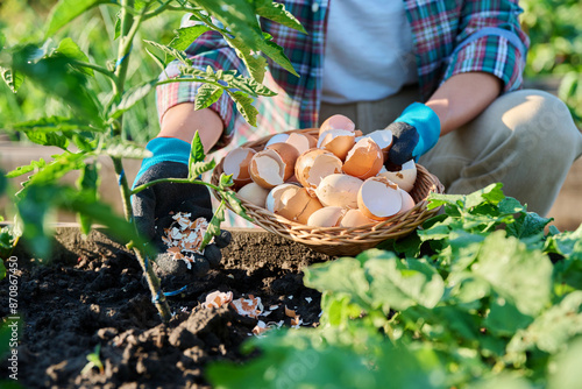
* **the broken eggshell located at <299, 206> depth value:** 0.98 metres
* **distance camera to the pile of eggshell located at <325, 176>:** 1.00 metres
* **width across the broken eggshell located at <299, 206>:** 0.04 metres
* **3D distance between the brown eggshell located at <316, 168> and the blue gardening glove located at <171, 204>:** 0.18 metres
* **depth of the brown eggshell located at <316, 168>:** 1.00 metres
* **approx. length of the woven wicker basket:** 0.24 metres
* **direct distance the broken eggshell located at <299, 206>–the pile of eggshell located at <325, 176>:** 0.05 metres
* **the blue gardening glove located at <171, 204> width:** 0.09 metres
